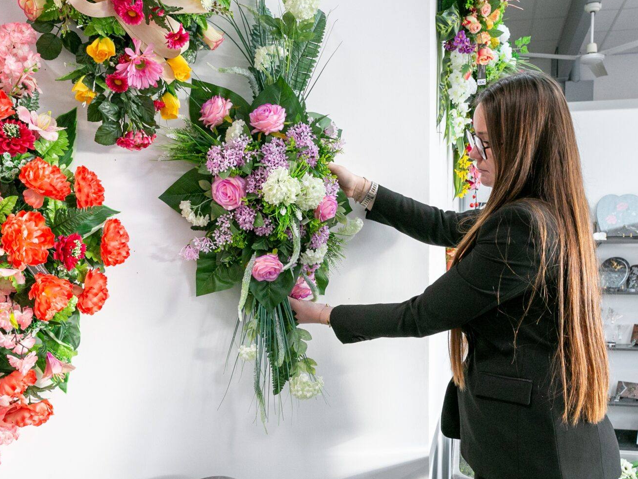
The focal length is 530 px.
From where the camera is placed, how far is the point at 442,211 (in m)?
1.62

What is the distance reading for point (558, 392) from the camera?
1316mm

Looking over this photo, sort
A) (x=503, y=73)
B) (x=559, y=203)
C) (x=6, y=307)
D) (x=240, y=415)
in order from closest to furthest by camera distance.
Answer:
(x=6, y=307), (x=559, y=203), (x=240, y=415), (x=503, y=73)

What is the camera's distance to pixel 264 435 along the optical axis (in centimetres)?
158

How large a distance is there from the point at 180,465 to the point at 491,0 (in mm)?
1963

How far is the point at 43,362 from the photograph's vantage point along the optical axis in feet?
3.96

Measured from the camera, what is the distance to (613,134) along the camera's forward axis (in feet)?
16.0

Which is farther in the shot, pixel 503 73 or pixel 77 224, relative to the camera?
pixel 503 73

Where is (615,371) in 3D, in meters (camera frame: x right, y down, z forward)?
(2.73, 1.22, 5.01)

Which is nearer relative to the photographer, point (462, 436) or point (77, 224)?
point (77, 224)

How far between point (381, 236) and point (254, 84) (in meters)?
0.57

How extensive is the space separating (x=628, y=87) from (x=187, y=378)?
25.0 feet

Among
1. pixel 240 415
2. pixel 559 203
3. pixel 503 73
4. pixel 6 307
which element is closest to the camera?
pixel 6 307

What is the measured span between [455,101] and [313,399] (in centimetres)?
115

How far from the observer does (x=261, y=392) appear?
4.79ft

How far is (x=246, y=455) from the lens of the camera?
1573 millimetres

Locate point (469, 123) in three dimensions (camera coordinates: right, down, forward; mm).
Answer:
(641, -494, 2305)

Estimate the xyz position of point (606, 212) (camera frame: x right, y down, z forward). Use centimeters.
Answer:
(256, -24, 484)

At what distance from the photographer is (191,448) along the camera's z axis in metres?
1.52

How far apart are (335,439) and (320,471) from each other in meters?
0.11

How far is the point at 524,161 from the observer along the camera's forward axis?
1.32 m

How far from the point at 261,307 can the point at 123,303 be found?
14.7 inches
